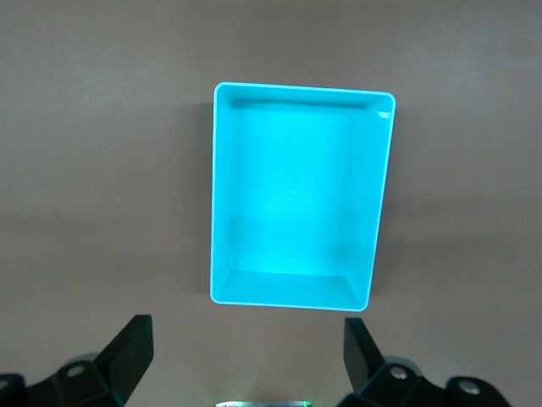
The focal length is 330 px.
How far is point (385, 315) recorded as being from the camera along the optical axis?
0.595 metres

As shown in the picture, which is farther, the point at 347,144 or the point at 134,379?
the point at 347,144

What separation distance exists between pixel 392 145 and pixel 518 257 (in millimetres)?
304

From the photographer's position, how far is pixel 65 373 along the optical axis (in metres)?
0.103

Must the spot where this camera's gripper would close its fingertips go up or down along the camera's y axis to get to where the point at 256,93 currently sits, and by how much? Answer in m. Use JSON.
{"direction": "up", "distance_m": 0.218}

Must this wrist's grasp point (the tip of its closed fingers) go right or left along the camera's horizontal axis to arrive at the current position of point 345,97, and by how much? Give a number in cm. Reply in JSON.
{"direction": "right", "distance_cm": 11.2}

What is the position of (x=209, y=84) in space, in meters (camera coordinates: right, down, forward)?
(-0.100, -0.190, 0.515)

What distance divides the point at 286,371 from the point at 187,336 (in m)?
0.201

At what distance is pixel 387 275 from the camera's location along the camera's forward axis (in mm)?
578

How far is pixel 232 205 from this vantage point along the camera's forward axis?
1.817ft

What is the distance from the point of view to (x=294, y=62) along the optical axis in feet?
1.660

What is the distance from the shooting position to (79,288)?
1.943ft

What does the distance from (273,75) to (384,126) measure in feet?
0.628

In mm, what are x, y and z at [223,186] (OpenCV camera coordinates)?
(-76, -27, 498)

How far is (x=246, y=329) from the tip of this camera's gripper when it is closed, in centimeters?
47.6

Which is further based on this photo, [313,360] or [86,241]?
[313,360]

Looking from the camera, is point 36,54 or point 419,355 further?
point 419,355

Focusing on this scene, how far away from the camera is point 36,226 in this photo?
22.33 inches

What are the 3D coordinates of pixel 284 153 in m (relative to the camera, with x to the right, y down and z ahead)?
(0.018, -0.083, 0.535)

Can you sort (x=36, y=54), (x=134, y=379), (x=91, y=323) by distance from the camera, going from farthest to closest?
(x=91, y=323)
(x=36, y=54)
(x=134, y=379)

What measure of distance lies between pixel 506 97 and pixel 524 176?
134 mm

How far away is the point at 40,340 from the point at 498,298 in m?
0.853

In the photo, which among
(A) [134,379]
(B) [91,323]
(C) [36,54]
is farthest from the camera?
(B) [91,323]

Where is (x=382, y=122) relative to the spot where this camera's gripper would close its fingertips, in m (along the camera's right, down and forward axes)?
(0.160, -0.172, 0.282)

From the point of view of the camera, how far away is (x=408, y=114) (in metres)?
0.520

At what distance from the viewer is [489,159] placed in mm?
534

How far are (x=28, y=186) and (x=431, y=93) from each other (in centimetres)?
68.3
